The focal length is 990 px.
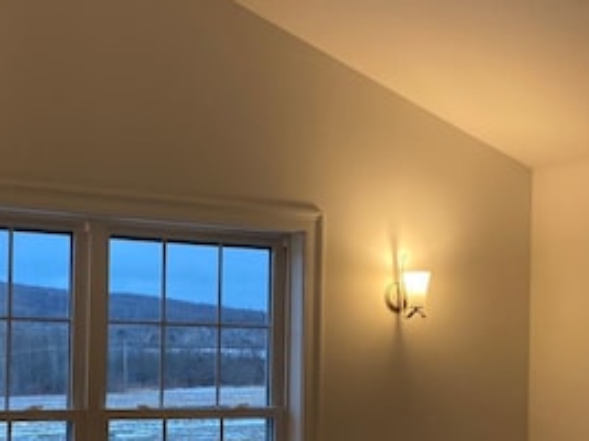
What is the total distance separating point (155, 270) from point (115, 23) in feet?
3.11

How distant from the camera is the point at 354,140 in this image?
4.30m

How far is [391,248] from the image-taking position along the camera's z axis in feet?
14.2

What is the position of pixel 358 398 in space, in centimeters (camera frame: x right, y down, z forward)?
(27, 74, 415)

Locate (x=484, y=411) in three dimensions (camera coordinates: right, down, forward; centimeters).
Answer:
(85, 86, 451)

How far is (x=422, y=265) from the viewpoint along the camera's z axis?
4.40 meters

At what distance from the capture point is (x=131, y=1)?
12.6 feet

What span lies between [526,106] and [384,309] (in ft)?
3.28

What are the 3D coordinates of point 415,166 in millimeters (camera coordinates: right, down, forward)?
(519, -227, 4452)

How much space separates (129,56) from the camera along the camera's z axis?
150 inches

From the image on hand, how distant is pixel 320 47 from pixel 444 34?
1.86 feet

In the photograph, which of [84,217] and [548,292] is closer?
[84,217]

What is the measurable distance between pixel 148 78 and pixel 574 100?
166cm

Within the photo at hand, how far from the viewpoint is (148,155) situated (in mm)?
3795

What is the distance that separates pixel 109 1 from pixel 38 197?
805 millimetres

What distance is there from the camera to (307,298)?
161 inches

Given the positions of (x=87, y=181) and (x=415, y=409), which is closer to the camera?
(x=87, y=181)

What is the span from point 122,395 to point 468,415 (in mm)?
1615

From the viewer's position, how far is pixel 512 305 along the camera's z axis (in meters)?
4.66

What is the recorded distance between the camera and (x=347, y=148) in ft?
14.0
